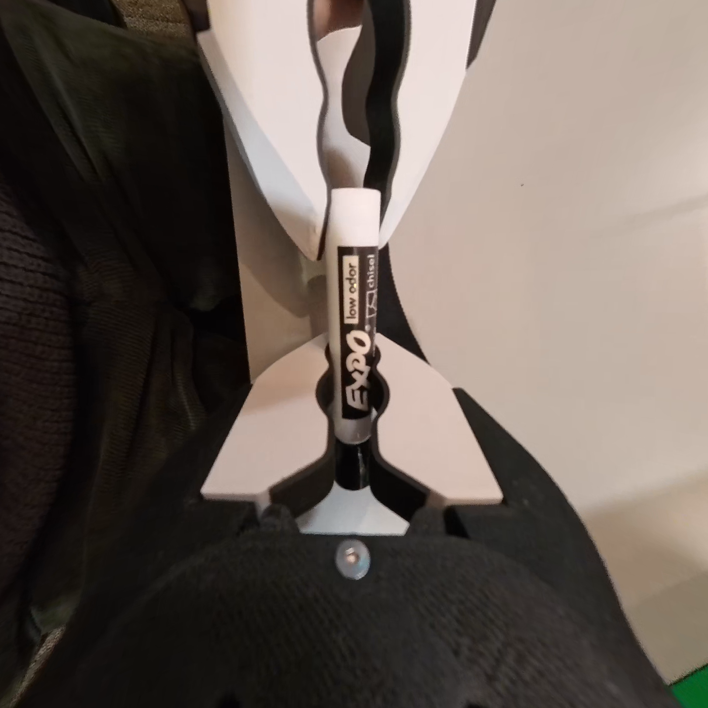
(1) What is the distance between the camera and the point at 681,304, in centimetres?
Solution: 20.7 cm
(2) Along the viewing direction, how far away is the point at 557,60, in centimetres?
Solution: 18.5 cm
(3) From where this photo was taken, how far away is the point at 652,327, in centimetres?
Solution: 20.3 cm
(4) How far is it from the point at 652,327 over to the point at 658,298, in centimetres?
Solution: 2.1 cm
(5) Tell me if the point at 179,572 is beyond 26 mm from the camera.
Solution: yep
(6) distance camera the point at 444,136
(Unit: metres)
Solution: 0.171 m
